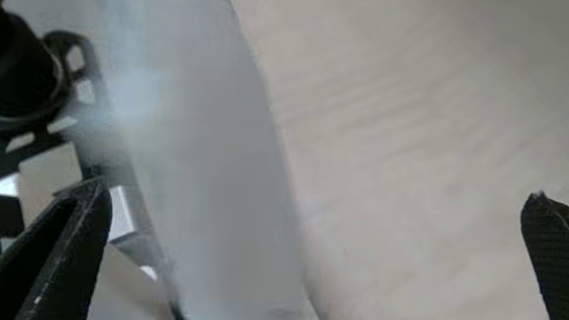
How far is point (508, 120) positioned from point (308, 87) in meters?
0.137

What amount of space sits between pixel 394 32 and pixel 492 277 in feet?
0.625

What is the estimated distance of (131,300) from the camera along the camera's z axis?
15.92 inches

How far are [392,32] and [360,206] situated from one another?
5.41 inches

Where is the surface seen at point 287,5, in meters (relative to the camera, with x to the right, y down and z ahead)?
(0.001, -0.118, 0.466)

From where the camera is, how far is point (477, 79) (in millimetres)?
400

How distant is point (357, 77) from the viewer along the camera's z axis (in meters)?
0.421

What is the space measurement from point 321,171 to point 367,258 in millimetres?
68

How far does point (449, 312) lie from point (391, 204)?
0.076 meters

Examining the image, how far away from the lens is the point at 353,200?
37.6 centimetres

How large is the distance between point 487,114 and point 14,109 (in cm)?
45.9

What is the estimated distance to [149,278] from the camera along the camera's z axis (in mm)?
471

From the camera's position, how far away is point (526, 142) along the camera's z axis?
37.1cm

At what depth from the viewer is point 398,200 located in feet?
1.212

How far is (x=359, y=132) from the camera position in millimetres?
399

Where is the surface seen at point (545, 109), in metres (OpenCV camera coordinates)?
(0.166, -0.031, 0.380)

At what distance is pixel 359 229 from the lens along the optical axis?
36.6 cm

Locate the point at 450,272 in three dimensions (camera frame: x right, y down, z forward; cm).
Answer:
(9.7, 6.7, 34.1)
